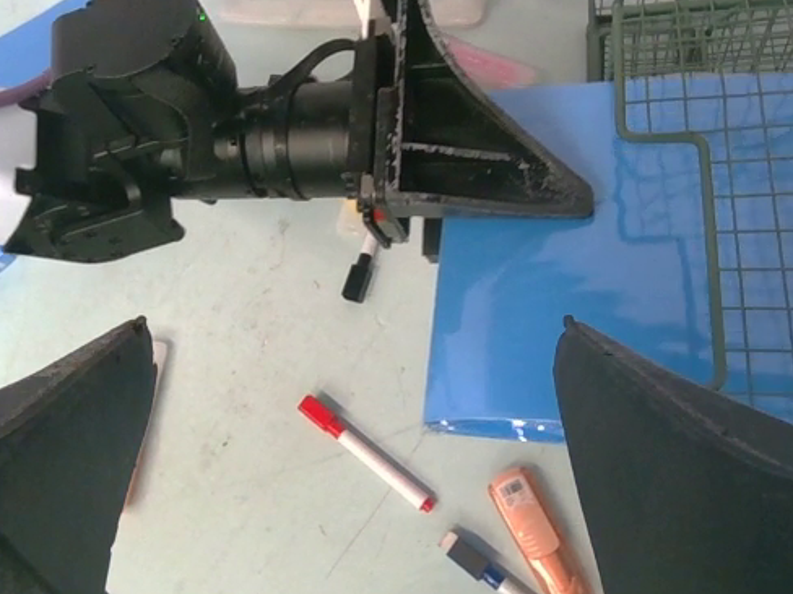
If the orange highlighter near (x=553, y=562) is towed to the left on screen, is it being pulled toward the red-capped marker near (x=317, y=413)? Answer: yes
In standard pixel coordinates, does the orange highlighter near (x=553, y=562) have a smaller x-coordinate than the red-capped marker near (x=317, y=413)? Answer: no
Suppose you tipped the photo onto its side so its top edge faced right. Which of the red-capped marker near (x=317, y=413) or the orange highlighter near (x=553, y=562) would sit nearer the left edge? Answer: the orange highlighter
